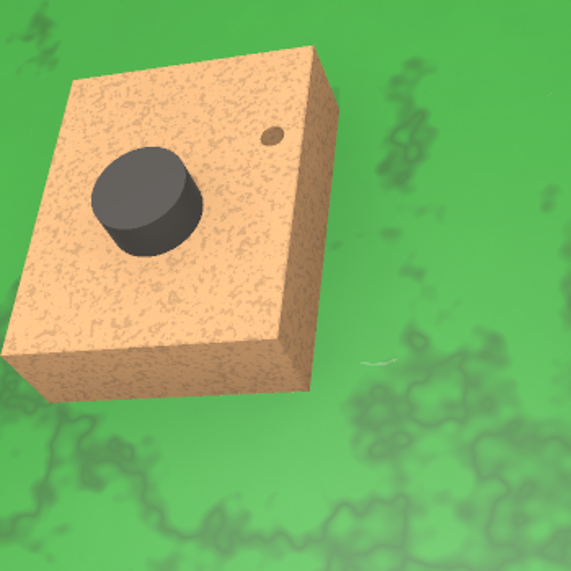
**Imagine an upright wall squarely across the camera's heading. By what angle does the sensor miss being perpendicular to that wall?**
37 deg

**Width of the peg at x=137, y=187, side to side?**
1.3 inches

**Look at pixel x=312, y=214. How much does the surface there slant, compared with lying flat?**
90 deg

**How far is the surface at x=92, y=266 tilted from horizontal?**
0 deg

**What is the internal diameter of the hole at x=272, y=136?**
0.3 inches

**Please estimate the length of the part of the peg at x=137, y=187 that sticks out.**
0.6 inches

